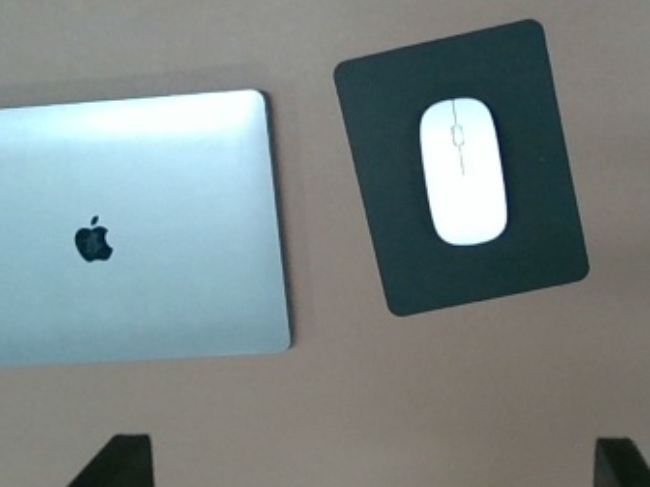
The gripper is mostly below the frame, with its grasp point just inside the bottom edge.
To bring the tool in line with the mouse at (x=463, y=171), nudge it right.
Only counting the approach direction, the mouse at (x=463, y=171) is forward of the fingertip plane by 40.4 cm.
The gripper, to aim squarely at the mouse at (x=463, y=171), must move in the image up.
